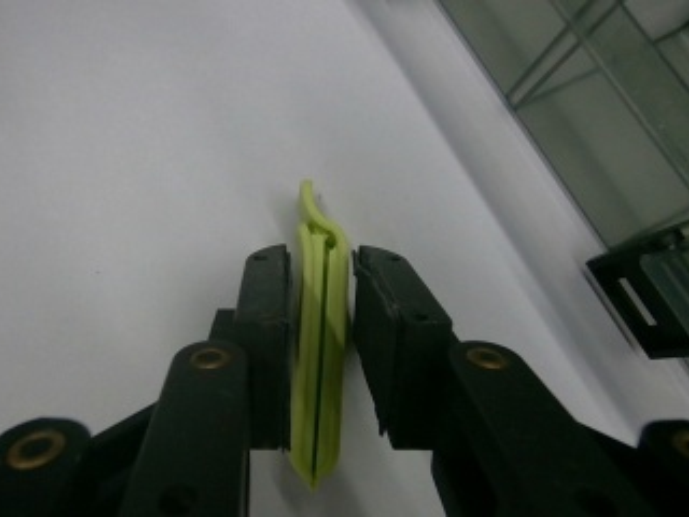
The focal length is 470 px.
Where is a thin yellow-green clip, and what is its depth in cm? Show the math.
Location: (313, 397)
Endpoints: (315, 485), (325, 218)
Size in pixels = sqrt((325 - 315)^2 + (485 - 218)^2) = 267 px
True size: about 5.0 cm
Depth = focal length * true size / size in pixels = 470 * 5.0 / 267 = 8.8 cm
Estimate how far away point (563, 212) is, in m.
0.124
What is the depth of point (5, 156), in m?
0.121
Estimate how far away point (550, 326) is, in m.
0.116
